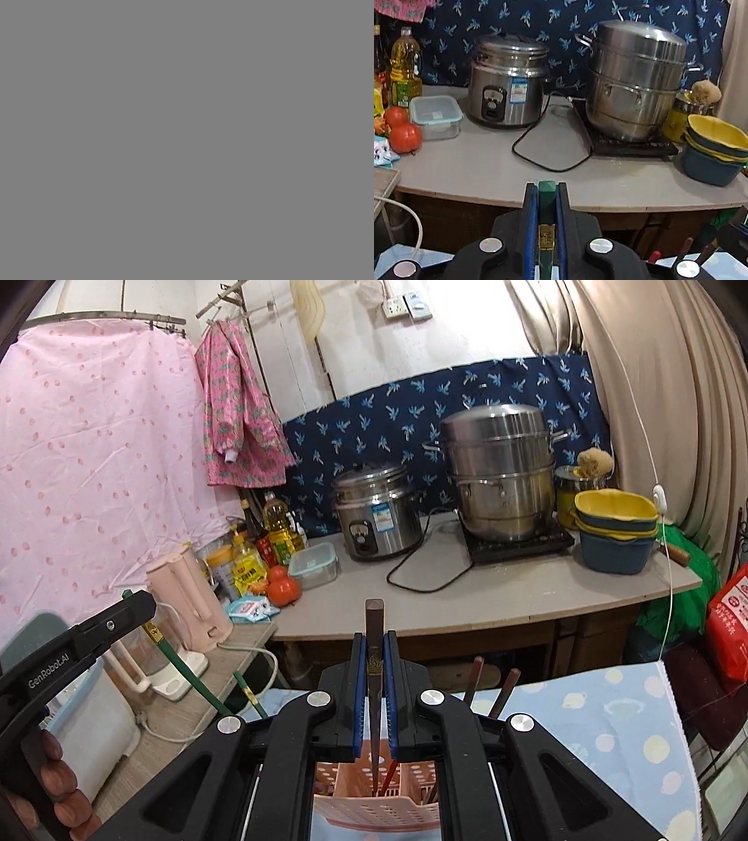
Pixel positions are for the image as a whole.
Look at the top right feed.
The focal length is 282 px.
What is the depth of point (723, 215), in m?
0.81
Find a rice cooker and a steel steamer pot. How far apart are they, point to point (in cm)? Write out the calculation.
Rice cooker: pixel (506, 87), depth ≈ 78.5 cm
Steel steamer pot: pixel (637, 82), depth ≈ 71.2 cm
Difference across the image ≈ 35.3 cm
Depth difference = 78.5 - 71.2 = 7.3 cm
Total distance = sqrt(difference across the image^2 + depth difference^2) = sqrt(35.3^2 + 7.3^2) = 36.0 cm
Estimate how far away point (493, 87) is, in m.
0.79
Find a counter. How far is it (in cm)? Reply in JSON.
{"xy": [494, 163], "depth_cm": 68.6}
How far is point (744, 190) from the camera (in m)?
0.69
